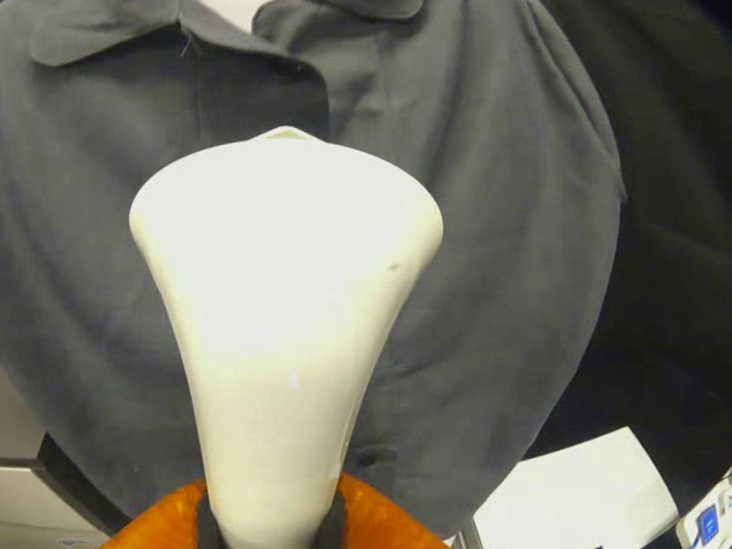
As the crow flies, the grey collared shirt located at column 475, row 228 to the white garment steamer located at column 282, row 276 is 159 mm.
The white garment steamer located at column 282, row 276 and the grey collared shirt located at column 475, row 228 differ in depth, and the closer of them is the white garment steamer.
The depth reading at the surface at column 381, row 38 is 177 mm.
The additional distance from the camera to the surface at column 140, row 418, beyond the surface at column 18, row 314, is 49 mm.
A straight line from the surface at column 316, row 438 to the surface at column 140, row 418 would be 177 mm long.
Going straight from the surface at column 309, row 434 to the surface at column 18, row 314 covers 194 mm.
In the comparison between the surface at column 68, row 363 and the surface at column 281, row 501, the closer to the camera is the surface at column 281, row 501.
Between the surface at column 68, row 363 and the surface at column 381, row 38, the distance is 291 mm.
